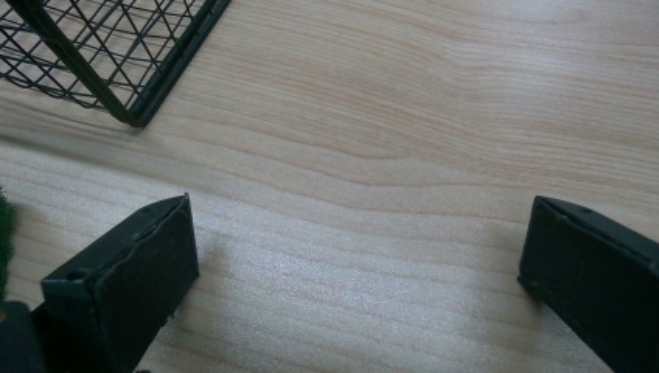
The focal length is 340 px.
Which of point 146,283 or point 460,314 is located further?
point 460,314

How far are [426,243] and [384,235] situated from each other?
12 mm

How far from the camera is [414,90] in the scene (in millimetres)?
126

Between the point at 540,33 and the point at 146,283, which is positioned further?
the point at 540,33

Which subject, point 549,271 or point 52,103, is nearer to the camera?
point 549,271

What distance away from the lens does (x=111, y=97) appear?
102mm

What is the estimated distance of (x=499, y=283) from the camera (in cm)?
9.4

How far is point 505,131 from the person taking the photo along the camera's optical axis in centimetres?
11.7

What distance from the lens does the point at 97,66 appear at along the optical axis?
131 mm

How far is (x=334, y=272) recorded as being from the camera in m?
0.095

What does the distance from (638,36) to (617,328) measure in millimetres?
139

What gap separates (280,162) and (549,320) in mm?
90

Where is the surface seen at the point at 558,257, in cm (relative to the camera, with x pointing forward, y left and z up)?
(7.3, -5.0, -1.5)

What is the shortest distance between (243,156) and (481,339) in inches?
3.48

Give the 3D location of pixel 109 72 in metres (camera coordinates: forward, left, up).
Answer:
(0.130, 0.085, 0.044)

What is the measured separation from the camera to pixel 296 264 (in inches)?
3.80

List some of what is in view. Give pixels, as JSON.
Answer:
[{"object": "green sponge", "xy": [3, 233]}]

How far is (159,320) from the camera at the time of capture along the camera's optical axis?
68mm
